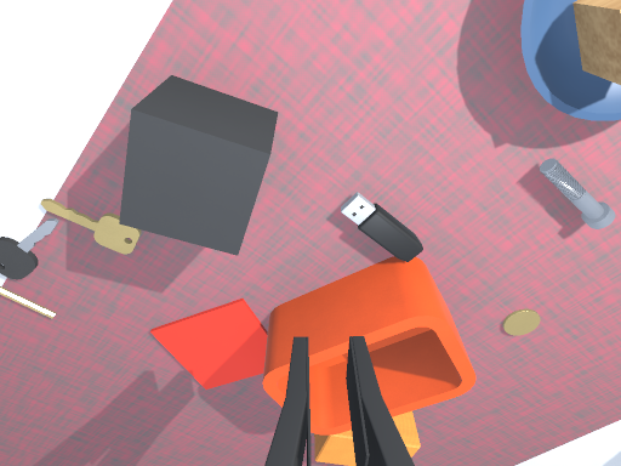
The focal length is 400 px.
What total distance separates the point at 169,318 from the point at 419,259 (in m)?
0.153

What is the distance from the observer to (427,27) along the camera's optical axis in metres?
0.155

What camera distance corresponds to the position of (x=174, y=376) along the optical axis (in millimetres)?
275

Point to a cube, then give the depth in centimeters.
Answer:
[195, 164], 13.6 centimeters

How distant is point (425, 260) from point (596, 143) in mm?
95

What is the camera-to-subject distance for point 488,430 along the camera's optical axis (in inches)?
12.51

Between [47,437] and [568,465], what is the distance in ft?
1.449

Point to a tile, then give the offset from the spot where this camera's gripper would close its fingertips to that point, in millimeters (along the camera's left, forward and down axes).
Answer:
[217,344], offset (65, 113, 26)

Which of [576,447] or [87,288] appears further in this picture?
[576,447]

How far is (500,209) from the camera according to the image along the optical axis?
0.661 feet

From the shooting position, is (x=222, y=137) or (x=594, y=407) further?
(x=594, y=407)

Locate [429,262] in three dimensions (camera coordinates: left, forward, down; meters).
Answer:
(-0.066, 0.221, 0.016)

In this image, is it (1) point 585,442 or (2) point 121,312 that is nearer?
(2) point 121,312

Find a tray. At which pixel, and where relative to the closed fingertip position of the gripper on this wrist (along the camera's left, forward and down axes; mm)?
(374, 316), offset (-25, 52, -4)

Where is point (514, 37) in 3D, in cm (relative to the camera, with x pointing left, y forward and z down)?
(-8.1, 15.7, -7.7)

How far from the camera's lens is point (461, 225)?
20.7 centimetres

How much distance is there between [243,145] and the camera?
0.437 ft

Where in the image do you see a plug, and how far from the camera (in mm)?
[382, 227], 195 mm

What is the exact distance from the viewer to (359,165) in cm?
18.7

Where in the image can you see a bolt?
(577,195)

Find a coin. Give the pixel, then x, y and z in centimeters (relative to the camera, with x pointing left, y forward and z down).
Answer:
(520, 322), at (-13.0, 24.5, 5.5)

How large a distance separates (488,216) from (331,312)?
0.094m

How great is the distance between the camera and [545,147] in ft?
0.600
